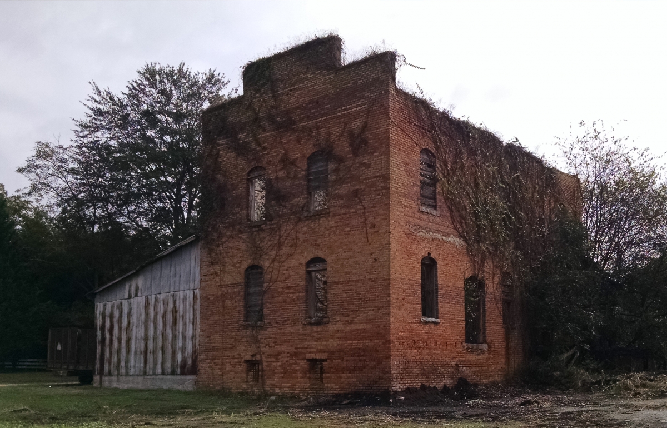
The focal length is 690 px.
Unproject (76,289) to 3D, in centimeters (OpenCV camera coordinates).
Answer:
(-1479, 438, 3972)

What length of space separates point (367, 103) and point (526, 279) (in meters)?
8.49

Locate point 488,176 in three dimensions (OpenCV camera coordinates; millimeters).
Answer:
(4765, -1151, 21125)

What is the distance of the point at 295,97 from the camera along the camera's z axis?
19.4 metres

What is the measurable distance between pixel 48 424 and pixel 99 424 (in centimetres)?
95

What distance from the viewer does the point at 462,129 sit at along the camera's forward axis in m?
20.3

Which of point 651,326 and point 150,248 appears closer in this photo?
point 651,326

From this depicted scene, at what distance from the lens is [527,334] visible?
72.7 ft

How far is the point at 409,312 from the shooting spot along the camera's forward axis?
56.4 feet

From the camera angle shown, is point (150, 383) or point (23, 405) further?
point (150, 383)

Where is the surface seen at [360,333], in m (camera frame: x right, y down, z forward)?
(0.66, 2.95, 16.94)

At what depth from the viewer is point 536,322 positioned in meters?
22.0

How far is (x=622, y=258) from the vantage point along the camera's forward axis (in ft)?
78.3

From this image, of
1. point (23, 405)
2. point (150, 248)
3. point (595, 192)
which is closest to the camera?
point (23, 405)

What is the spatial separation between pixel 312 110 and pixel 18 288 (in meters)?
25.1

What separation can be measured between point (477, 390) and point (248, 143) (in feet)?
31.2

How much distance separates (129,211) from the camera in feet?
117

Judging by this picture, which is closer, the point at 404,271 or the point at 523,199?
the point at 404,271

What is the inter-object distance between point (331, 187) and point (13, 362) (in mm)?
26854

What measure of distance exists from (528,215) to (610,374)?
5544mm

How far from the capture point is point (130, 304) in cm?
2238

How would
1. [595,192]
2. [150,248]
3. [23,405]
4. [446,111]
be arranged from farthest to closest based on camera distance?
1. [150,248]
2. [595,192]
3. [446,111]
4. [23,405]

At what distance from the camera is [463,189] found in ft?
65.4
